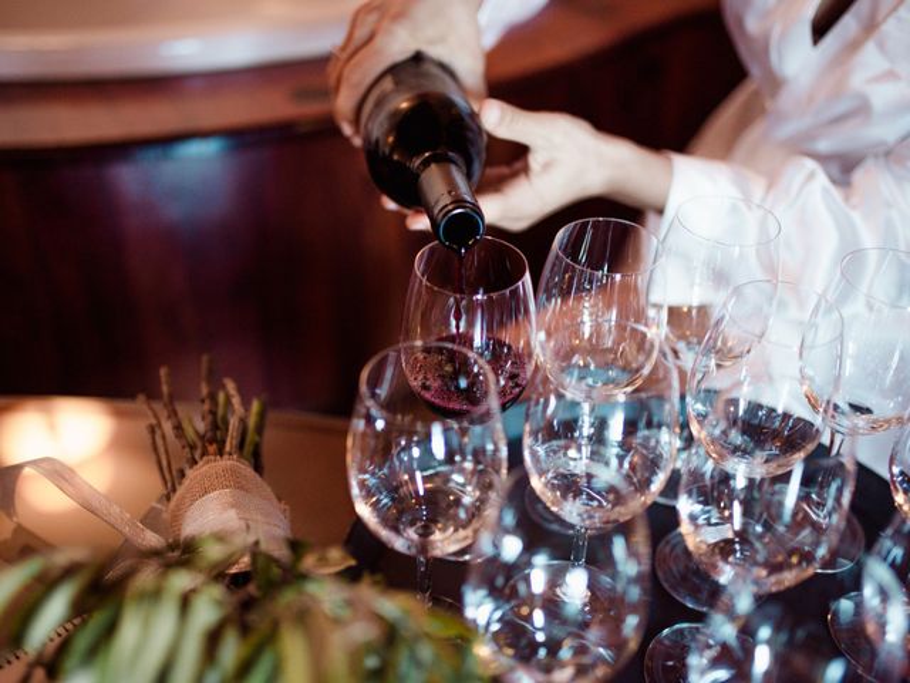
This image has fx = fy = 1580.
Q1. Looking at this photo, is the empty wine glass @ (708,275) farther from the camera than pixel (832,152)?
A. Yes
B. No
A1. B. No

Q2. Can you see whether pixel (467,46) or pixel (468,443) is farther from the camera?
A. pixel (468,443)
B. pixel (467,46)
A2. B. pixel (467,46)

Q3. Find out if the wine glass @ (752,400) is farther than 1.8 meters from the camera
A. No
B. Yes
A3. A. No

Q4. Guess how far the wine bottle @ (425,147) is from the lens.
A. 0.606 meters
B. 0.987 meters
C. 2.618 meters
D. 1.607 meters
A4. B. 0.987 meters

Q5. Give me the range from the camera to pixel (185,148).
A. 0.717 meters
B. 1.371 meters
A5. B. 1.371 meters

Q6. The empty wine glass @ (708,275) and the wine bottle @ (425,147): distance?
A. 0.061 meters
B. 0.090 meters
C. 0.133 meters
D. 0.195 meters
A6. D. 0.195 meters

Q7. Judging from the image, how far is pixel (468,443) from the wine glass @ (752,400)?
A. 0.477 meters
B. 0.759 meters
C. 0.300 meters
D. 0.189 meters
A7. D. 0.189 meters

